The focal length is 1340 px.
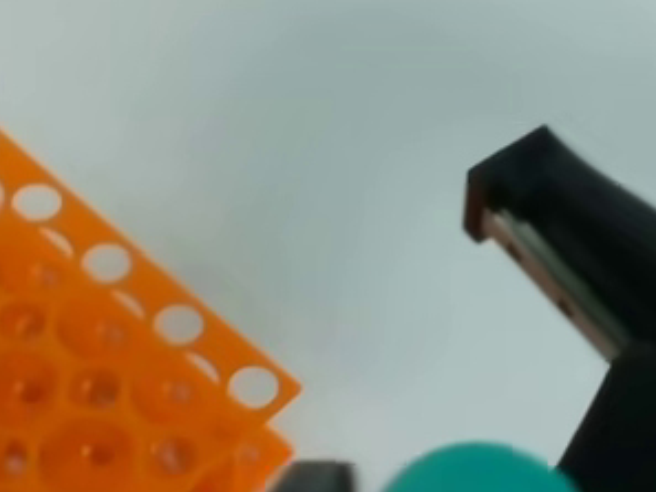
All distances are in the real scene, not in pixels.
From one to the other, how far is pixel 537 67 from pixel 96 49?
0.600 ft

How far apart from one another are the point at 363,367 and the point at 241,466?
5.4cm

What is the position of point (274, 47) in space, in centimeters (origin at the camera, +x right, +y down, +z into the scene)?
(-2.2, -8.3, 56.5)

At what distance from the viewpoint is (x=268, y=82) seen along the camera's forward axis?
1.817 ft

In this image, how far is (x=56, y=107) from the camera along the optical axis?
53.6 cm

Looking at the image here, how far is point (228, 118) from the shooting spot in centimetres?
54.1

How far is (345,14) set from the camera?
0.58 m

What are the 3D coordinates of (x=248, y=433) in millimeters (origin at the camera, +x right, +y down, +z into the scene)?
(-26, 63, 457)

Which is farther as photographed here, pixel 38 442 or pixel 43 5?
pixel 43 5

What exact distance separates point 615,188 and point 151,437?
24.0 centimetres

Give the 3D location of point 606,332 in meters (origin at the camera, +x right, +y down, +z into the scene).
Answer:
(0.052, 0.016, 0.247)

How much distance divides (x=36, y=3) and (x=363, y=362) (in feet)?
0.68

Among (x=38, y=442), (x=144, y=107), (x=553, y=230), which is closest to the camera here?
(x=553, y=230)

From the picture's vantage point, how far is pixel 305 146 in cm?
53.6

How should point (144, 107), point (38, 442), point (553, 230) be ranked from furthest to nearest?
1. point (144, 107)
2. point (38, 442)
3. point (553, 230)

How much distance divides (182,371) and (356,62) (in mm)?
165

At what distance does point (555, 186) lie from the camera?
259 mm

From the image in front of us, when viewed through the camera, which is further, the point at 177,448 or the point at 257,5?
the point at 257,5

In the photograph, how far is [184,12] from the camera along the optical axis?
57.1 centimetres

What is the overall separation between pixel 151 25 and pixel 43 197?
102 millimetres

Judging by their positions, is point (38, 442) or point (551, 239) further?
point (38, 442)

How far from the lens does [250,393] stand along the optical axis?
18.70 inches

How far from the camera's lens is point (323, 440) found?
46.8 centimetres
